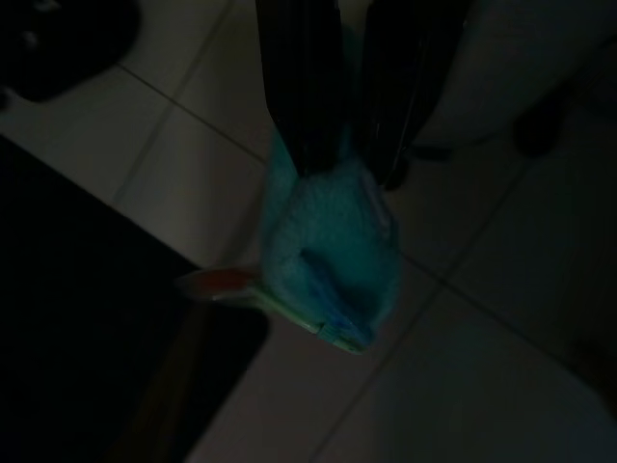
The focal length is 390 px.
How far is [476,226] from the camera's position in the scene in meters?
0.671

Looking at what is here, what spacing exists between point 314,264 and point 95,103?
922 mm

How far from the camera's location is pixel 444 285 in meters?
0.676

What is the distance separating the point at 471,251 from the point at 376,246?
0.636 m

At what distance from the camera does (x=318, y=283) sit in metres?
0.095

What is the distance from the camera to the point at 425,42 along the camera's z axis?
68 mm

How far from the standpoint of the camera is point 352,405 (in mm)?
708

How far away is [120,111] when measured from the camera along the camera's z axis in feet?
2.749

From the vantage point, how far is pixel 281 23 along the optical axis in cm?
6.9

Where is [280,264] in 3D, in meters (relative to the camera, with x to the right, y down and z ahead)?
(-0.007, 0.009, 0.094)

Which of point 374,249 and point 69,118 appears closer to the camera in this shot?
point 374,249

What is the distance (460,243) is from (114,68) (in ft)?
2.600

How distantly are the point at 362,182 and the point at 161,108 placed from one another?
840 millimetres

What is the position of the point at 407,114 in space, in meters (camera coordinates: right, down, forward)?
(0.020, -0.023, 0.079)

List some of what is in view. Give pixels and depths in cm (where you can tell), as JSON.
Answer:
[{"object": "tiled floor", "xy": [184, 145]}, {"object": "fuzzy turquoise keychain", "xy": [328, 255], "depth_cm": 9.6}]

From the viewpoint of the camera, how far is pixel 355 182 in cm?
9.1

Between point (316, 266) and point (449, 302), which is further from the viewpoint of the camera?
point (449, 302)

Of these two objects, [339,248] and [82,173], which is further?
[82,173]
